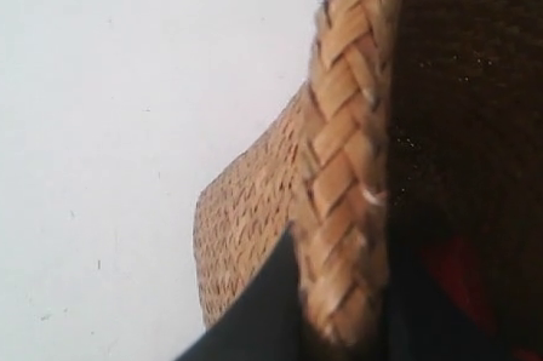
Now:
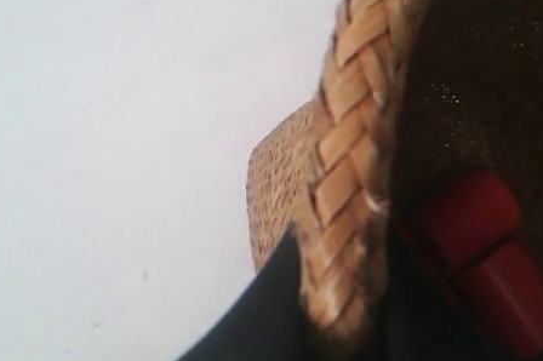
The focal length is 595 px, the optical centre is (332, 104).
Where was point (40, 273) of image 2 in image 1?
out of view
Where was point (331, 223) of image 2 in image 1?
moved
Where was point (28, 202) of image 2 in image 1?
out of view
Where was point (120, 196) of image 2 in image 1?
[71, 174]
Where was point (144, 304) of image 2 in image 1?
[96, 291]
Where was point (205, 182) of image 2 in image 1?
[166, 159]
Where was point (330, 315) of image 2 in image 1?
moved
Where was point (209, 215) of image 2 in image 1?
[169, 194]
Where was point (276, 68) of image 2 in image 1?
[245, 38]
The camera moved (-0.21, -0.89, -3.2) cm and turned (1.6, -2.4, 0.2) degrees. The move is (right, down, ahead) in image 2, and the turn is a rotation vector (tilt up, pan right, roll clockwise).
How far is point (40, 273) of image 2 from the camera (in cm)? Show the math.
Match in image 1: out of view, so can't triangulate
Estimated depth: about 38.4 cm
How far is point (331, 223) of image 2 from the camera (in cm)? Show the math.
Match in image 1: it moved, so can't triangulate
Estimated depth: about 7.8 cm
